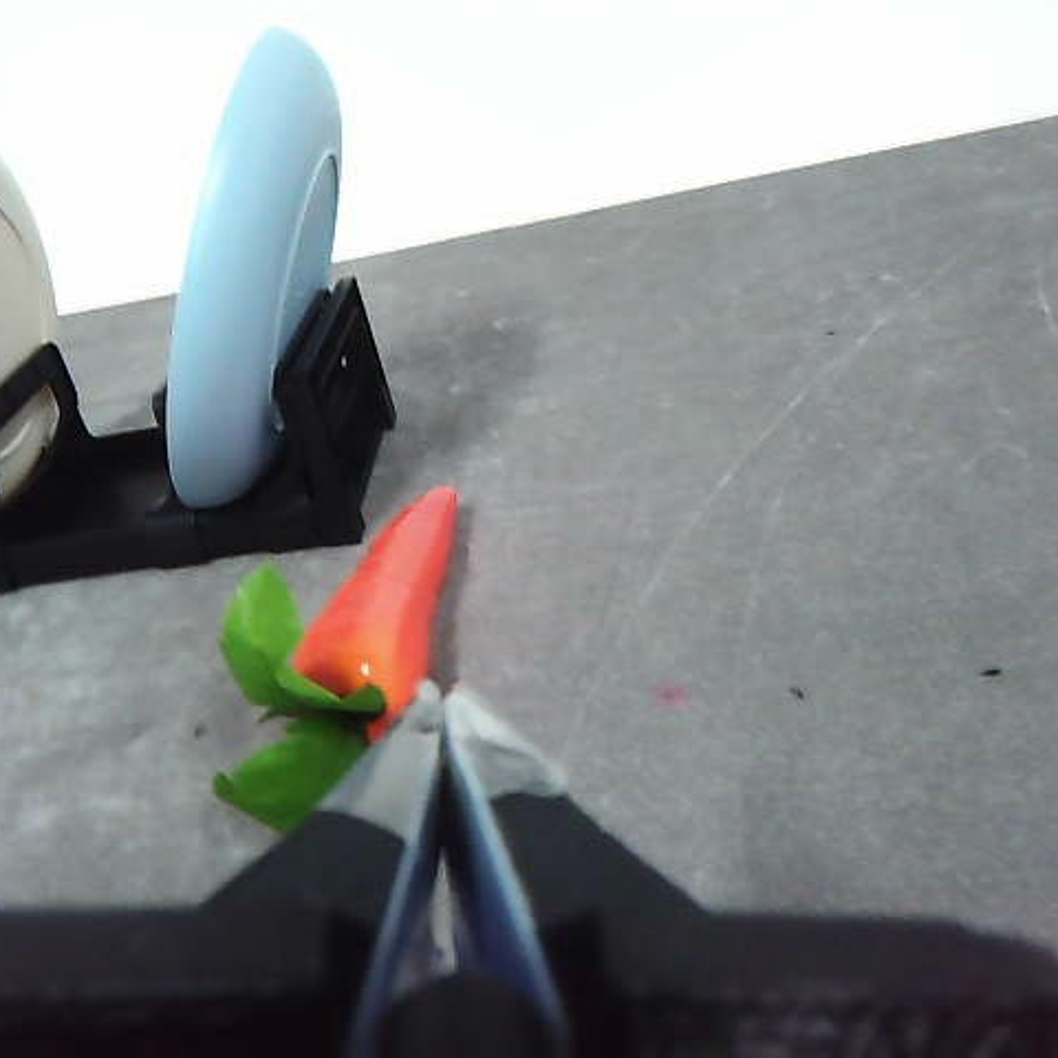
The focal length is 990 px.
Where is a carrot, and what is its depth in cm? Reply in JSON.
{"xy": [371, 638], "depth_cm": 30.9}
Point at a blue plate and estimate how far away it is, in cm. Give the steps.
Location: (263, 230)
Opposite edges: (206, 505), (306, 44)
Apparent span = √((306 - 206)² + (505 - 44)²) = 472 px
Physical span ≈ 17.9 cm
Distance = focal length · physical span / apparent span = 990 · 17.9 / 472 = 37.5 cm
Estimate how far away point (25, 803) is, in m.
0.334
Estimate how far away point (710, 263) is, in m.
0.593
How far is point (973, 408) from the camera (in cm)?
39.9
